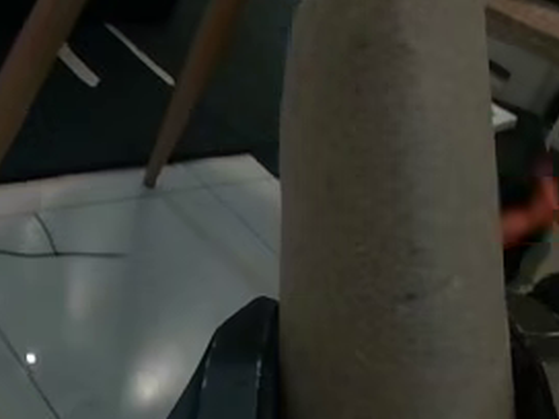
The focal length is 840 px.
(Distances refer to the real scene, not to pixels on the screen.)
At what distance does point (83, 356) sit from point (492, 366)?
1.06 meters

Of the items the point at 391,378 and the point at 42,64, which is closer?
the point at 391,378

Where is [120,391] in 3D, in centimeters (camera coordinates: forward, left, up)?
(105.8, 20.0, -22.8)

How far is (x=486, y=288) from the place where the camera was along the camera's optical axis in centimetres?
8.0

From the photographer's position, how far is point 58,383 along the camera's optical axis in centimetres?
103.3

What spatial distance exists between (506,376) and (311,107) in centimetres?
3.4

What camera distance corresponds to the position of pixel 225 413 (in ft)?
0.25

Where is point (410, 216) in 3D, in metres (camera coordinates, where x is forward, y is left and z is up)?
(0.080, -0.013, -0.001)

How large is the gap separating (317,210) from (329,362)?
16mm

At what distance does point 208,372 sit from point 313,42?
0.123 feet

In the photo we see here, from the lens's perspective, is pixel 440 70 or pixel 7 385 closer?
pixel 440 70

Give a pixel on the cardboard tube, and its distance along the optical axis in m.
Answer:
(389, 313), 0.076 m

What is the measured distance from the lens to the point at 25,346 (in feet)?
3.50

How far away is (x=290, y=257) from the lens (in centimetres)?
8.8

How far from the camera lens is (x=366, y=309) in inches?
3.02

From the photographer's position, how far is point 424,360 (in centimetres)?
7.4

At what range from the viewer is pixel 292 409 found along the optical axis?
79mm
